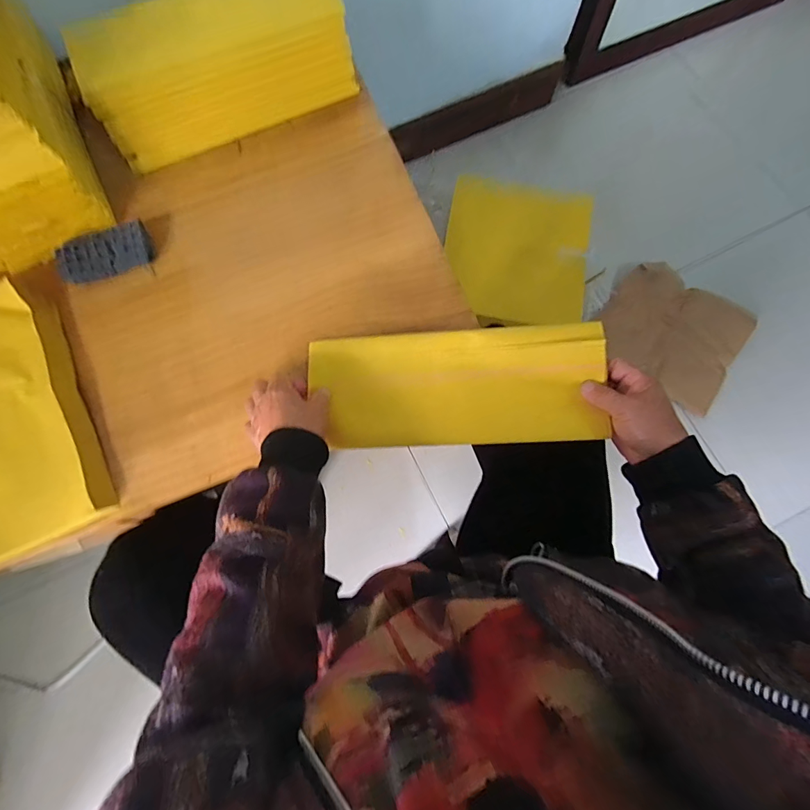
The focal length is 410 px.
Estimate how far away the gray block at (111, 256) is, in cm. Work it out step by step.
Endpoints: (56, 269), (151, 240)
Real size ≈ 12.2 cm
Apparent size = √((151 − 56)² + (269 − 240)²) = 99 px
Depth = focal length × real size / apparent size = 410 × 12.2 / 99 = 50.5 cm
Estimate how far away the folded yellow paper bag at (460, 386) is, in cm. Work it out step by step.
Endpoints: (308, 388), (607, 372)
Real size ≈ 32.1 cm
Apparent size = √((607 − 308)² + (388 − 372)²) = 299 px
Depth = focal length × real size / apparent size = 410 × 32.1 / 299 = 44.0 cm
